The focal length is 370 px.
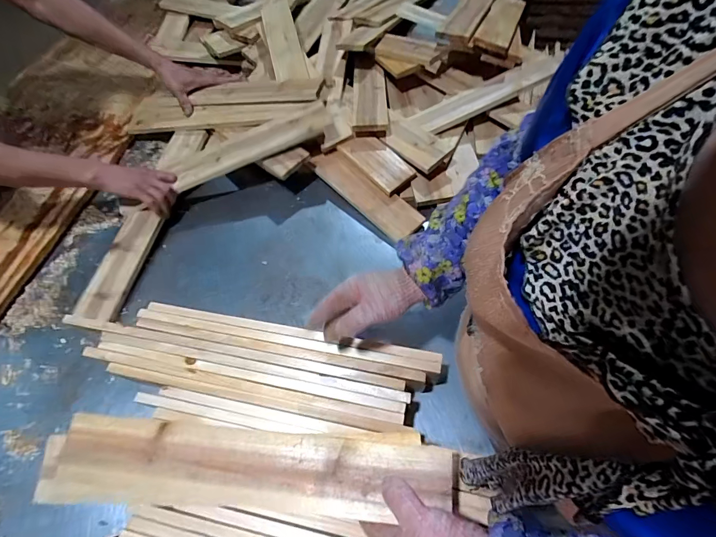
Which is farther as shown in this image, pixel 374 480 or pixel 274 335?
pixel 274 335

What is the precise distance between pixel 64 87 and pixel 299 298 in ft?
3.214

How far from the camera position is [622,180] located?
20.5 centimetres

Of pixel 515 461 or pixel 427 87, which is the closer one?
pixel 515 461

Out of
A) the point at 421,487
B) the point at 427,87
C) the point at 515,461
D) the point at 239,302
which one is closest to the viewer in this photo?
the point at 515,461

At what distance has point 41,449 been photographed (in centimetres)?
57.7

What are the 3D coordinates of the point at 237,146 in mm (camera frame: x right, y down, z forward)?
(-264, -268, 805)

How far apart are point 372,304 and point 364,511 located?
23.0cm

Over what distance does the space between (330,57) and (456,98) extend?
1.132 feet

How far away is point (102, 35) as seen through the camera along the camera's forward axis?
81.9 cm

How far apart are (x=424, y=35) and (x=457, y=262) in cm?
90.3

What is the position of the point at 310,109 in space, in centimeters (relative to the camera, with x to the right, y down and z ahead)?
(-10.2, -34.3, 79.3)

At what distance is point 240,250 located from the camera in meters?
0.766

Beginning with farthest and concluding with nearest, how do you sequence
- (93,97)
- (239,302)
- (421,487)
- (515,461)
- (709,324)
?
(93,97)
(239,302)
(421,487)
(515,461)
(709,324)

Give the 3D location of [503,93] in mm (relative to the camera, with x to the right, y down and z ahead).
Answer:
(321, -385, 811)

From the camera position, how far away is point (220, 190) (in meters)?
0.836

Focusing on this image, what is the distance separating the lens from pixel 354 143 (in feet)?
2.704

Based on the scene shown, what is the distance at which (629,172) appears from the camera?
202mm

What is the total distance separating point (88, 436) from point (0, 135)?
946 mm

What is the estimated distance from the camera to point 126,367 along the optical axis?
0.565 metres

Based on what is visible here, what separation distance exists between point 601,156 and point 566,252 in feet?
0.196

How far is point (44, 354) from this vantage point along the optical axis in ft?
2.152

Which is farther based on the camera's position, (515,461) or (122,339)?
(122,339)
